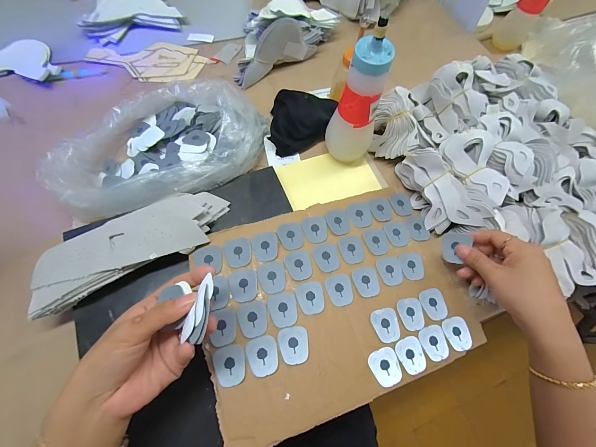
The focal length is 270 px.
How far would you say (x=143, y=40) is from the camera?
562 millimetres

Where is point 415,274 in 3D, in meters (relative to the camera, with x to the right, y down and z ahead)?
(0.159, 0.070, 0.361)

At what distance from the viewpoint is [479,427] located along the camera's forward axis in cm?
91.5

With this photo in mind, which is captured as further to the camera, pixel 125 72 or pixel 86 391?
pixel 125 72

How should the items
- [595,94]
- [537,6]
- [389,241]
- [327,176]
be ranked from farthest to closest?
[537,6] → [595,94] → [327,176] → [389,241]

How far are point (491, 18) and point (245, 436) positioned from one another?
94.1cm

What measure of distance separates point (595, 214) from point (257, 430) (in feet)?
1.667

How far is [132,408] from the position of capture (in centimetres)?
21.5

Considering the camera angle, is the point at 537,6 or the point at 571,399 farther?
the point at 537,6

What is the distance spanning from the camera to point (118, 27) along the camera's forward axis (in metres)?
0.529

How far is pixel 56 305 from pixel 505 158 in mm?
616

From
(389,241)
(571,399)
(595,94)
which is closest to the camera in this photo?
(571,399)

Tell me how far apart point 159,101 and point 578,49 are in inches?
29.07

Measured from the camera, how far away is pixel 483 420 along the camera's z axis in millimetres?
916

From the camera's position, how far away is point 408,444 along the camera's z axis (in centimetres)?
93.8

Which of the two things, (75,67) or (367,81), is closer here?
(367,81)

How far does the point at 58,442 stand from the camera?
0.658ft

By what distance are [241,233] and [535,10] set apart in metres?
0.743

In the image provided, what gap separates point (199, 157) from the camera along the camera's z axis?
1.245 ft

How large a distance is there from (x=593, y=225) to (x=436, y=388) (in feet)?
2.914

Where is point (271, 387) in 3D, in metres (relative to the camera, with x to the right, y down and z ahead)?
(-0.029, 0.175, 0.285)

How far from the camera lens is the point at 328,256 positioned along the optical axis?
0.355 m

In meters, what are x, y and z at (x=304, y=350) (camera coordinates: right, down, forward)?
(0.007, 0.144, 0.300)
